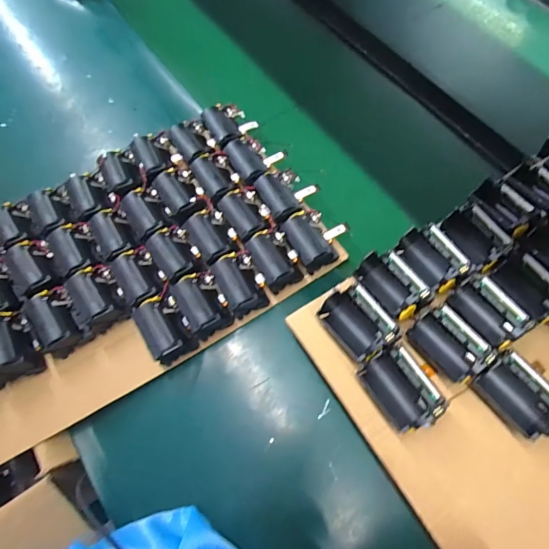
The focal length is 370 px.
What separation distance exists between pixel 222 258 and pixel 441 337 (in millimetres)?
250

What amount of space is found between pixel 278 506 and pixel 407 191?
1.499 feet

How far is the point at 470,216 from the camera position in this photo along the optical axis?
0.423 metres

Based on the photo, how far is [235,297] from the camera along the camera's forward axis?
1.369ft

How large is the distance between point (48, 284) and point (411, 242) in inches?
16.33

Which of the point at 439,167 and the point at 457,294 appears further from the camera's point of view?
the point at 439,167

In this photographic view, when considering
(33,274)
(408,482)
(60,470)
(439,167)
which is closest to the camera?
(408,482)

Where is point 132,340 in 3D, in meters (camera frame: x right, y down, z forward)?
(-0.170, 0.079, 0.442)

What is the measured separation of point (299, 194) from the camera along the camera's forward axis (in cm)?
49.5

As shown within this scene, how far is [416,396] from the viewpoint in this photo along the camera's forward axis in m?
0.340

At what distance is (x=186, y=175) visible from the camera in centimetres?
50.0

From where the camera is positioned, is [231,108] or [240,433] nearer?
[240,433]

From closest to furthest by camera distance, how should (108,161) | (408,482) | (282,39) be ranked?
(408,482) < (108,161) < (282,39)

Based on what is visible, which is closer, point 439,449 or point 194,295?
point 439,449

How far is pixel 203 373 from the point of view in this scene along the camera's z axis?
16.86 inches

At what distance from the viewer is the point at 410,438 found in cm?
33.9

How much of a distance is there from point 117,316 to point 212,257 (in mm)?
129

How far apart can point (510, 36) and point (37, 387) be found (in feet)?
3.184

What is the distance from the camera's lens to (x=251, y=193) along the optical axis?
1.586ft

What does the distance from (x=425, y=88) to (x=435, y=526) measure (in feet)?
2.007

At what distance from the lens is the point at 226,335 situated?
17.35 inches

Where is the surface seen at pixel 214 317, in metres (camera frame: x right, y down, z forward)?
(-0.065, 0.047, 0.403)

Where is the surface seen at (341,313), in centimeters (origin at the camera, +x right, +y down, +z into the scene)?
(6.9, 4.0, 38.2)
